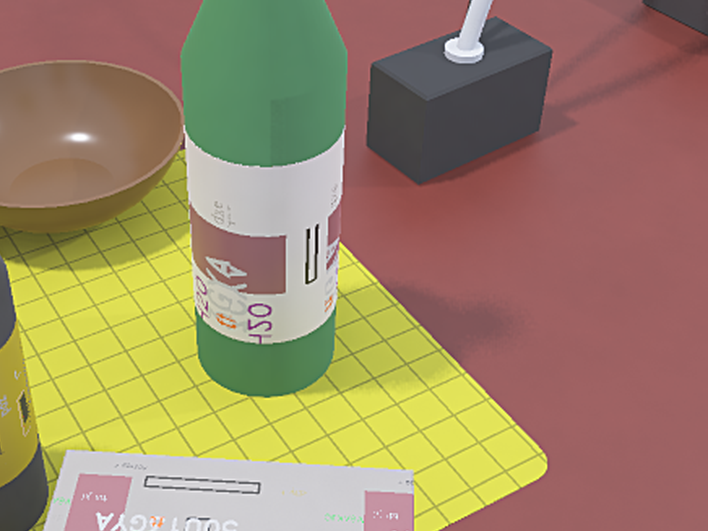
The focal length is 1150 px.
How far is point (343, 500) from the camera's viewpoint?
48.4cm

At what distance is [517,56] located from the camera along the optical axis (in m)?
0.759

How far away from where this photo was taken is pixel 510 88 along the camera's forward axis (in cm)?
76.4

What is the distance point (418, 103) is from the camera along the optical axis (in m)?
0.723

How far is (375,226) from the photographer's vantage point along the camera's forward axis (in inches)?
28.54

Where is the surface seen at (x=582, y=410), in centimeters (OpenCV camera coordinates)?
(12.0, 7.6, 61.4)

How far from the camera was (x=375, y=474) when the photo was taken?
1.626 feet

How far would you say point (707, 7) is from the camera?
0.919 m

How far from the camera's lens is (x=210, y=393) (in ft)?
1.999

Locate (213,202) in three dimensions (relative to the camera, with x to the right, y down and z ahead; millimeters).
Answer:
(-66, -30, 534)

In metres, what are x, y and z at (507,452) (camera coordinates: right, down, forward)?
(0.078, 0.094, 0.589)

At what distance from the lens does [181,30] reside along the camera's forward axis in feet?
2.973
